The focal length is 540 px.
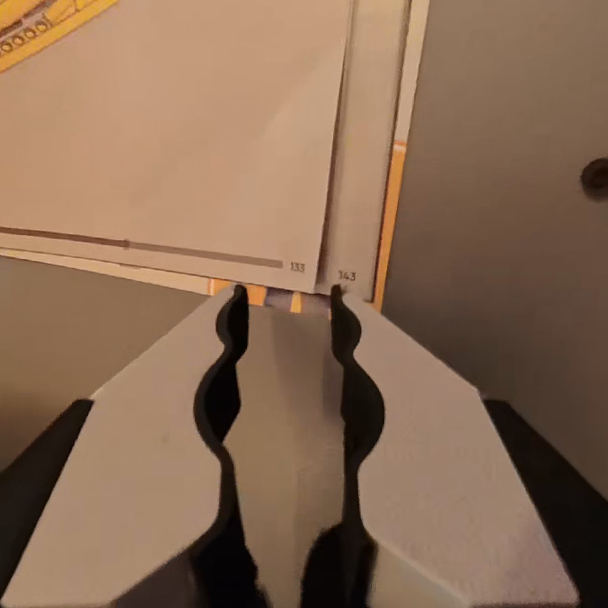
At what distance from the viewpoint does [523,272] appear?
13.9 cm

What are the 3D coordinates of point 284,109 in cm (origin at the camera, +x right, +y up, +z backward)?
(-0.6, 5.4, -15.7)

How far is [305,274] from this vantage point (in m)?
0.160

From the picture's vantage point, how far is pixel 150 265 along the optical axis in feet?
0.596

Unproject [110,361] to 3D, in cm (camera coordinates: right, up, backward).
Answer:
(-7.2, -2.3, -19.5)

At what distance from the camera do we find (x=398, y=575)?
6.5 centimetres

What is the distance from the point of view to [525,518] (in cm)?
7.1

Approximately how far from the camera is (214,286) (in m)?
0.175

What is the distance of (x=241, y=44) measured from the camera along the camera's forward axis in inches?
6.30

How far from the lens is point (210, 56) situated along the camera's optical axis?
0.538ft

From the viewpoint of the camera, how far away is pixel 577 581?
6.3 cm
